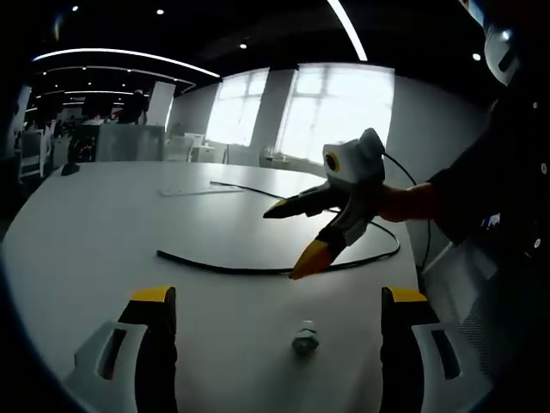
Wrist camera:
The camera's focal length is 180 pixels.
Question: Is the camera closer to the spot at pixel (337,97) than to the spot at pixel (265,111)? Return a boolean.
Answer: true

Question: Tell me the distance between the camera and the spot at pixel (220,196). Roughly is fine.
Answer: 51 centimetres

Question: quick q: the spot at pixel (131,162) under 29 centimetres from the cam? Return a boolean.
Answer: false

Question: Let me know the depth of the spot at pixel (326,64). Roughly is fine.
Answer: 238 centimetres

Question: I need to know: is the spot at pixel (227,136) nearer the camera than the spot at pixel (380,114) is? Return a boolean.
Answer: false

